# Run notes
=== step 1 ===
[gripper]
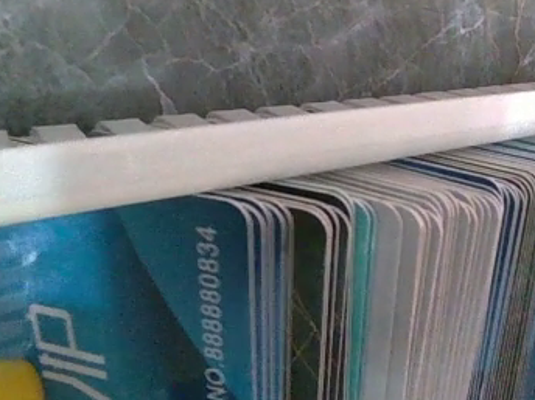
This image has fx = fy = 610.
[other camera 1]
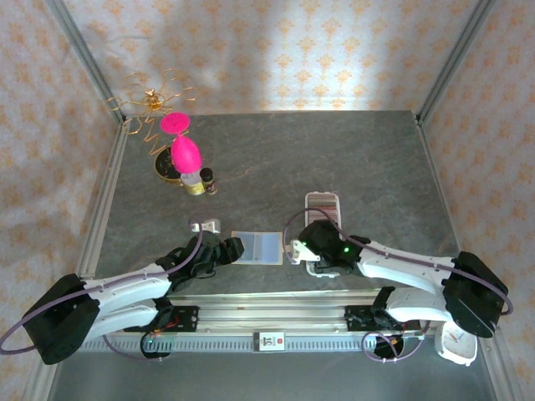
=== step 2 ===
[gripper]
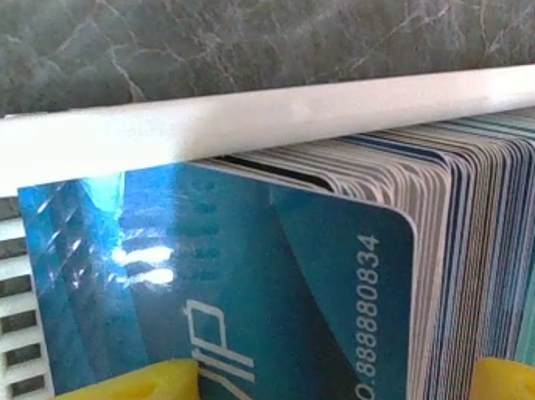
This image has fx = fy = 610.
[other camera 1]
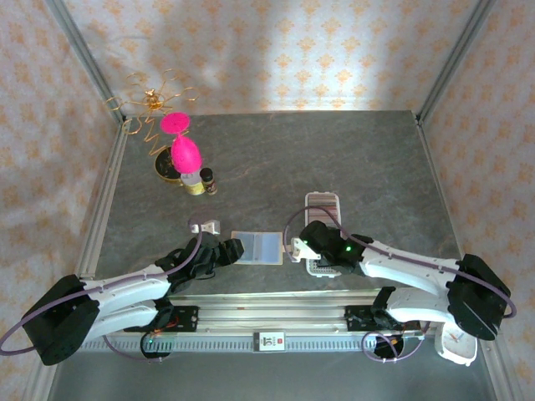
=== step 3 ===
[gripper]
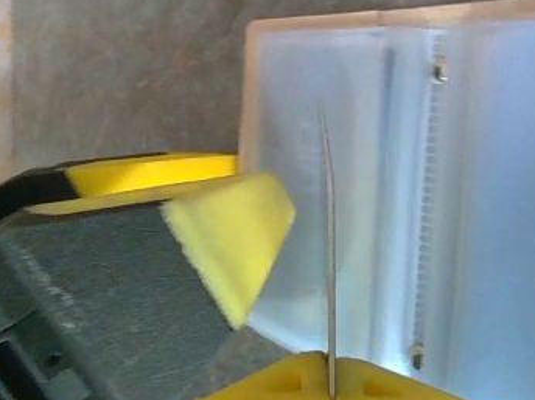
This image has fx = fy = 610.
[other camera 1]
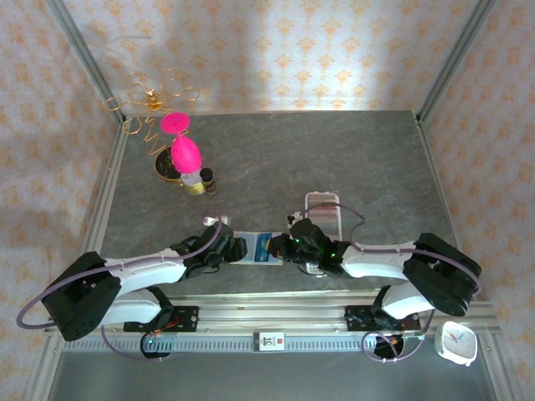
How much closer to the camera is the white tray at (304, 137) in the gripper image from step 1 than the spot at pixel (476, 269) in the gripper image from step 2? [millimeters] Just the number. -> 25
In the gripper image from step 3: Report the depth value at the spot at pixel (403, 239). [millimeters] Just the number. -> 150
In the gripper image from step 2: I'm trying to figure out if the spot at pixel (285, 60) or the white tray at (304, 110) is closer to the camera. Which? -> white tray at (304, 110)
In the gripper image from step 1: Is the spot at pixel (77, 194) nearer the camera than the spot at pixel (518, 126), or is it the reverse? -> spot at pixel (77, 194)
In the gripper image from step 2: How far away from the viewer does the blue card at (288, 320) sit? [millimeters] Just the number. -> 83
